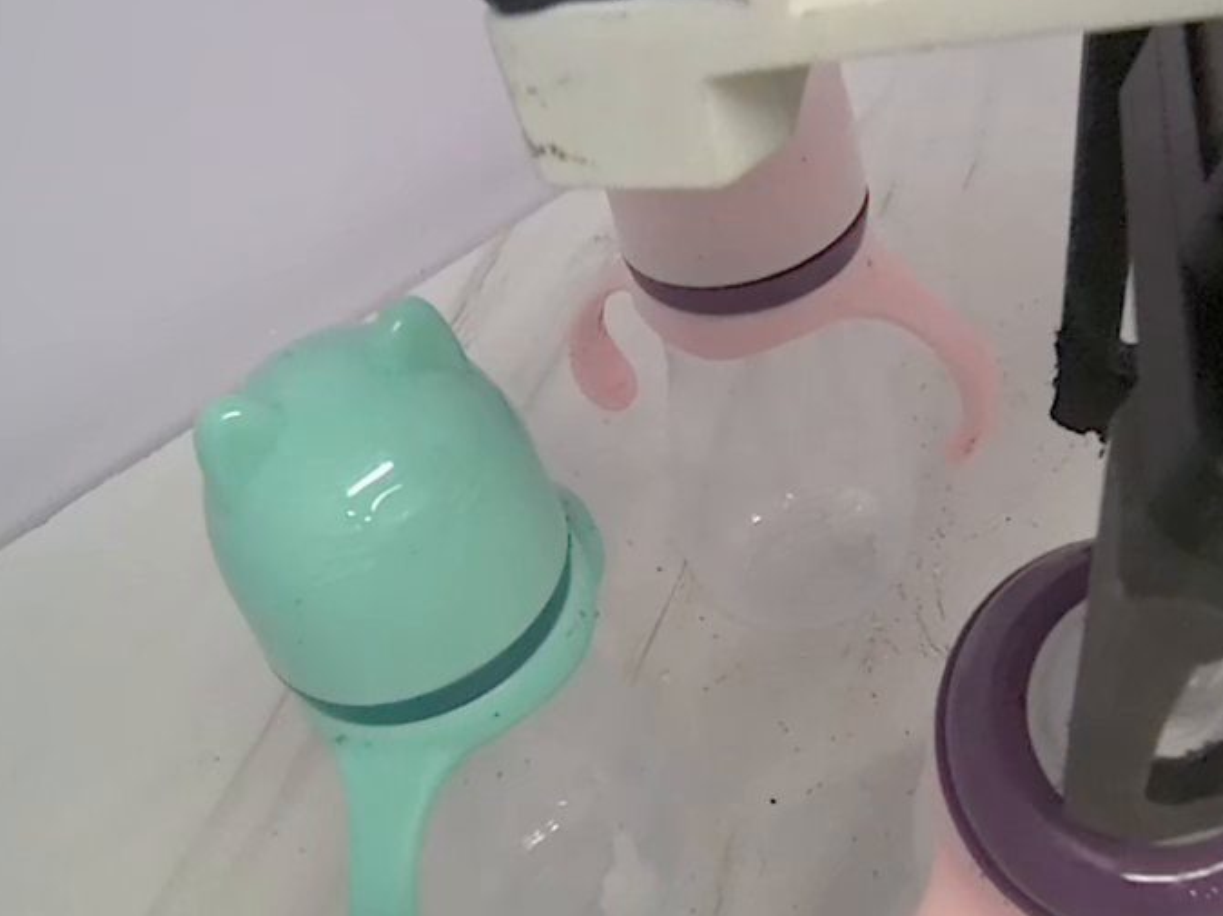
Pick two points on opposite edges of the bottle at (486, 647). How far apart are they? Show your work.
Actual size: about 6.2 cm
Edge pixels: (306, 707), (597, 611)
Apparent size = sqrt((597 - 306)^2 + (707 - 611)^2) = 306 px
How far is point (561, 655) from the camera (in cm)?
26.0
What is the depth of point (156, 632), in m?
0.470
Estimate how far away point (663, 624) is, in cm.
42.7
